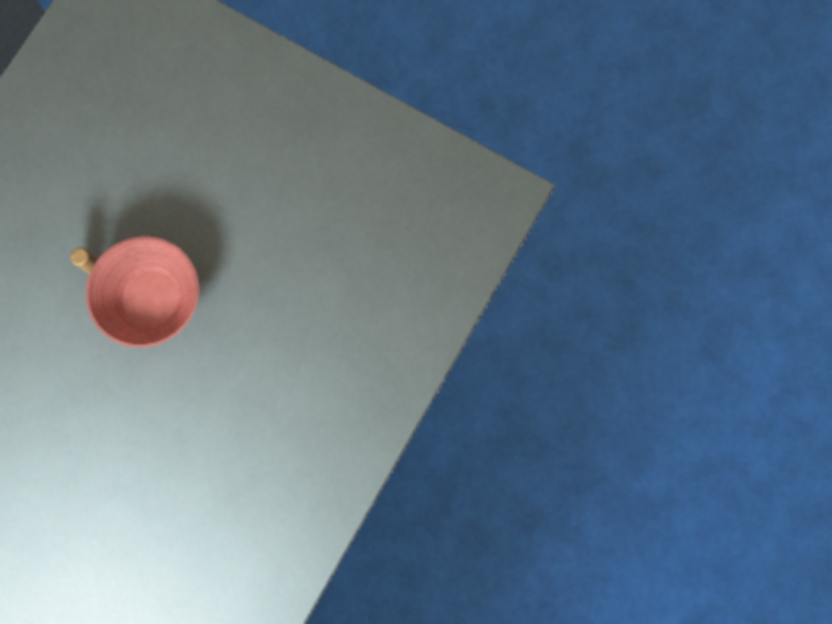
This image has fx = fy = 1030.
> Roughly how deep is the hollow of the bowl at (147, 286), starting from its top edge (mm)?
36
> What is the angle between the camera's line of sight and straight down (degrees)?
10
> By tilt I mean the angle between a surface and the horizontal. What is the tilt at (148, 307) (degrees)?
0
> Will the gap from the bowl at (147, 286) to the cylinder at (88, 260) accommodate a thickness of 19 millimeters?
Nope
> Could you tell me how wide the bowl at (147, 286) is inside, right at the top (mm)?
115
